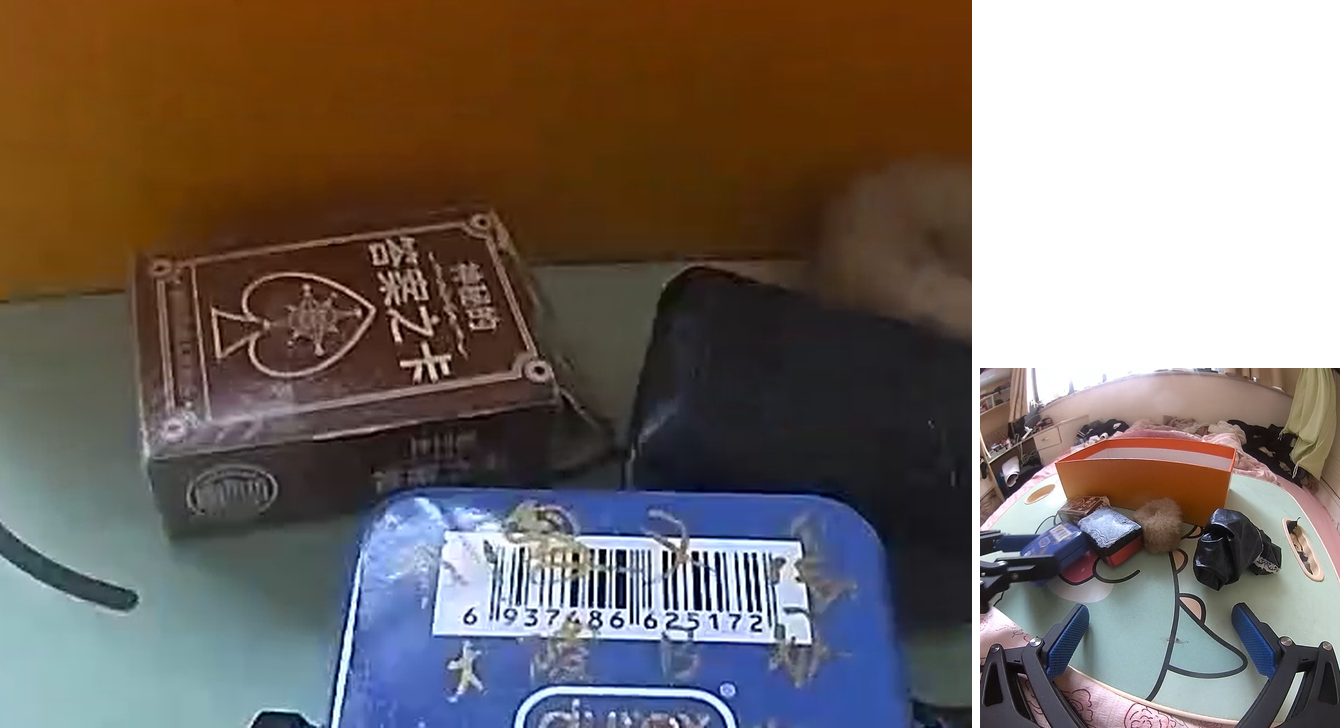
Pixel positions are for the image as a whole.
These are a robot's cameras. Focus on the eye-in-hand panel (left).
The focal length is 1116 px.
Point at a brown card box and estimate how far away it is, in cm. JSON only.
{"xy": [349, 366], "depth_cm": 14.5}
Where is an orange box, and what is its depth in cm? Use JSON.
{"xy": [474, 90], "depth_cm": 16.0}
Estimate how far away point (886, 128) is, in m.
0.188
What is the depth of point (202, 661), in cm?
13.5
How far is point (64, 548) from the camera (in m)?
0.141
